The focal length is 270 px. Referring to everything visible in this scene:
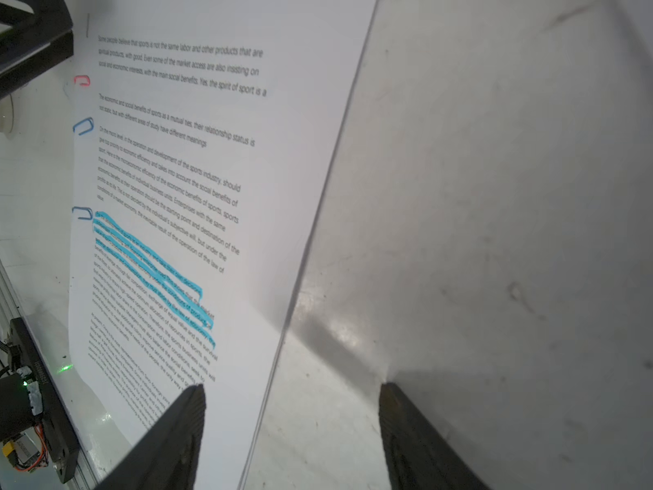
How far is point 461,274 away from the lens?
82 mm

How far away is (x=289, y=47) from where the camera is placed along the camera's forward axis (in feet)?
0.313

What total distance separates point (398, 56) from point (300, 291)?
0.256ft

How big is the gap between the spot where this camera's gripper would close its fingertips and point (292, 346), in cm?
2.1

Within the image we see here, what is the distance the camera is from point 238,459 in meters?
0.135

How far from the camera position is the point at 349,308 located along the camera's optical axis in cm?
9.9

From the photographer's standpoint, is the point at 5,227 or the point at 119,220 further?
the point at 5,227

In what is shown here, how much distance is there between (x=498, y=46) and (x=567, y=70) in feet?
0.050

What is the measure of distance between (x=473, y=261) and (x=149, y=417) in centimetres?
21.5

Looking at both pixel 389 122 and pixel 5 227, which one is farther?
pixel 5 227

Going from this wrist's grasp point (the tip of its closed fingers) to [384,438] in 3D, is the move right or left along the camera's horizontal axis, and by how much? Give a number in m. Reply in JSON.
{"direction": "right", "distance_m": 0.032}

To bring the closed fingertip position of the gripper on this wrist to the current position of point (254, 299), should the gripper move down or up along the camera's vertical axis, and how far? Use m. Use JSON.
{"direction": "up", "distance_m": 0.028}

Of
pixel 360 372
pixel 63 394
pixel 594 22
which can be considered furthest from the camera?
pixel 63 394

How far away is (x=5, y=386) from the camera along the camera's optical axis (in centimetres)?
25.7

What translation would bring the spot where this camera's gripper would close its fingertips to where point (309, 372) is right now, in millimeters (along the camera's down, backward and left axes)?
(-3, -15, -5)

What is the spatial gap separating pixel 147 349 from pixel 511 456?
0.186 m

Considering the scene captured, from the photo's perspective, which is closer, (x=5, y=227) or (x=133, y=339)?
(x=133, y=339)

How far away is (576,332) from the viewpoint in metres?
0.073

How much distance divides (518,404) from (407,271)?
42 millimetres

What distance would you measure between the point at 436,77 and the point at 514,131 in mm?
24

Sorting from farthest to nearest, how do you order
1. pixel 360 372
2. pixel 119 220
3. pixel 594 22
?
pixel 119 220 → pixel 360 372 → pixel 594 22

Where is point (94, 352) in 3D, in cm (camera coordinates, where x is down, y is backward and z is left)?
(8.5, -20.7, 19.7)

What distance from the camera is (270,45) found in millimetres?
99

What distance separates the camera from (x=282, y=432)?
0.391 ft

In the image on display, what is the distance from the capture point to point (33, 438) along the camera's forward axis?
0.291 meters

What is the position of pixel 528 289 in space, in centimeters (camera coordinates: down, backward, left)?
(1.0, -7.6, -5.0)

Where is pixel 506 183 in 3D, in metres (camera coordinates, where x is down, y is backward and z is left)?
(-0.014, -0.075, -0.044)
